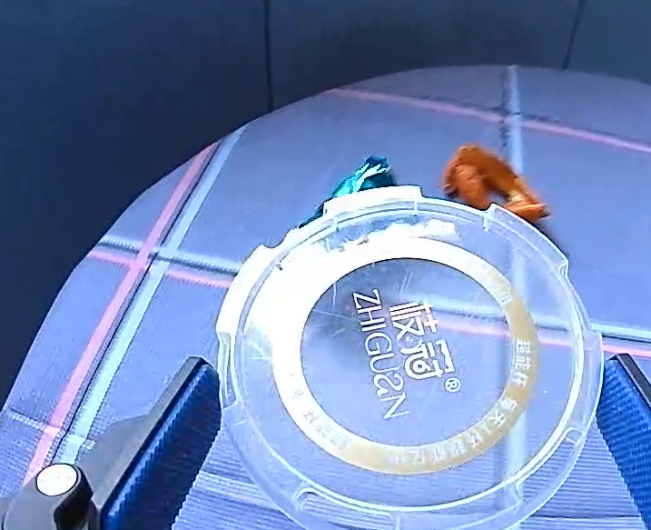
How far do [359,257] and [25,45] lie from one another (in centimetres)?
31.8

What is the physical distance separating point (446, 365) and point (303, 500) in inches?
1.57

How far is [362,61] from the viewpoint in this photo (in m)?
0.465

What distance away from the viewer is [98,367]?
0.215 metres

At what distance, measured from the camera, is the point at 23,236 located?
41.8 centimetres

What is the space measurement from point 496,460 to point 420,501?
1.7 cm

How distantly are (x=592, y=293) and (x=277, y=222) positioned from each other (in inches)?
6.03

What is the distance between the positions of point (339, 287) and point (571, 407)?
0.186 ft

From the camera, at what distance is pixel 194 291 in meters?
0.242

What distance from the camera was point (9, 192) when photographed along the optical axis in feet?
1.266

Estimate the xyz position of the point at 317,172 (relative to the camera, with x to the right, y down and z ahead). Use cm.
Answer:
(-0.5, -4.9, 29.4)

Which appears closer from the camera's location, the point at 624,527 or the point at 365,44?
the point at 624,527

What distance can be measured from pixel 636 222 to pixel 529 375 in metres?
0.210

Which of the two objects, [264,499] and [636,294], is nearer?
[264,499]

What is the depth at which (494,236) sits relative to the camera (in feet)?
0.419

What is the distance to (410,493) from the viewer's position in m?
0.099

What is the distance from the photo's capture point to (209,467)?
0.621 feet

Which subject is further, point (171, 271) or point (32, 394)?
point (171, 271)

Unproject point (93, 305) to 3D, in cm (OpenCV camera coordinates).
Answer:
(-10.4, 1.9, 23.5)

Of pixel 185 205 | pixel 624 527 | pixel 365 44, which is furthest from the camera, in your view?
pixel 365 44

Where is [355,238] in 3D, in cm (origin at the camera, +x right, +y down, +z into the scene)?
(0.7, -0.6, 13.2)

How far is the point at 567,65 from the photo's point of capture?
599mm

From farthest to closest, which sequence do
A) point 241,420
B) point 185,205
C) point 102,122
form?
point 102,122, point 185,205, point 241,420
